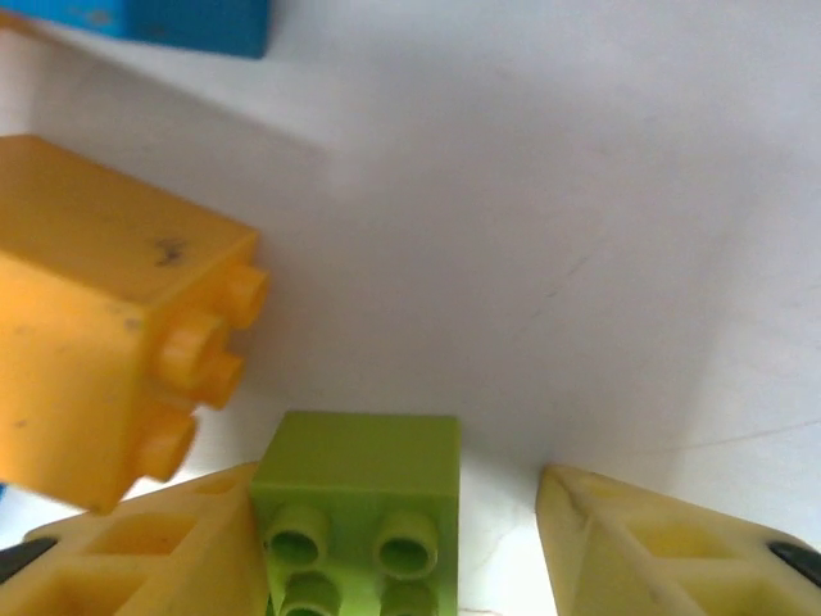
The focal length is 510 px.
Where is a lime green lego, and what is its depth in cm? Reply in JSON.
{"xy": [354, 493], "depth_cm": 7.2}
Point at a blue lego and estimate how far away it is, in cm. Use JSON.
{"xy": [221, 26], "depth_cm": 5.4}
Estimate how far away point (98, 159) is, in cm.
7.7
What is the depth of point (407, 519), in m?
0.071
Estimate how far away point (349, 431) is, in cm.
8.5
